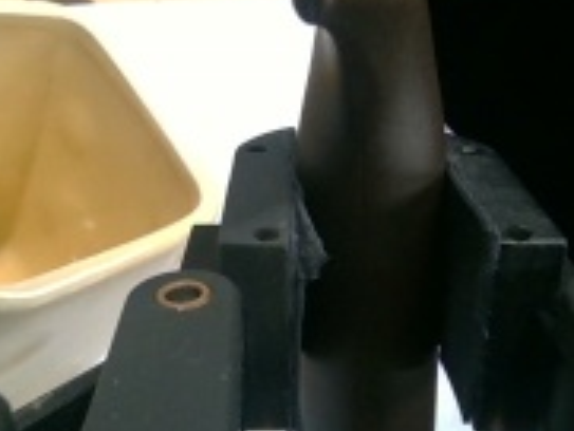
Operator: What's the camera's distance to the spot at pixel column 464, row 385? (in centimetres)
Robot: 8.9
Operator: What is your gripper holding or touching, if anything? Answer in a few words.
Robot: A smooth, dark brown object.
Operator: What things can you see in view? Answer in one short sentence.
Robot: I can see black gripper jaws, a smooth dark object between them, and a cream-coloured open container on the left.
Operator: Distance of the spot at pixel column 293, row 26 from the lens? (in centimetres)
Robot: 50.8
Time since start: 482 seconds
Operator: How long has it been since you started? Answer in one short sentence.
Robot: It has been 482 seconds since I started.
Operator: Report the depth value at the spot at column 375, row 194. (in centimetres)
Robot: 9.0
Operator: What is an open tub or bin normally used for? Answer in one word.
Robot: Storage.
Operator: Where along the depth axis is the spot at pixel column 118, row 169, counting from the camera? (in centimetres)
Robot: 20.6
